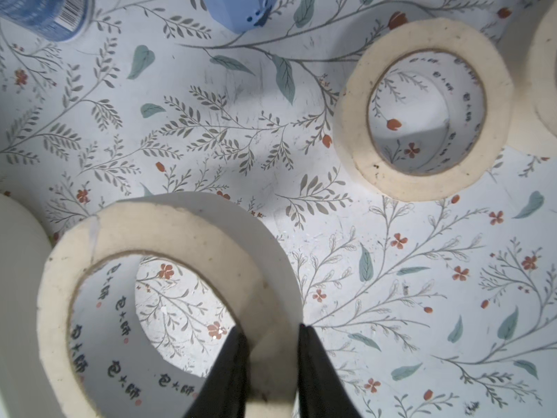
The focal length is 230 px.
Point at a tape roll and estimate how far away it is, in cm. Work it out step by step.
Position in the image: (444, 44)
Edge pixels: (353, 71), (501, 148)
Size in pixels = sqrt((501 - 353)**2 + (148 - 71)**2) = 167 px
Actual size ~ 11.8 cm
Depth = focal length * actual size / size in pixels = 230 * 11.8 / 167 = 16.3 cm
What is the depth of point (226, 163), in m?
0.217
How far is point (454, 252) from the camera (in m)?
0.213
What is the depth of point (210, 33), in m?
0.203
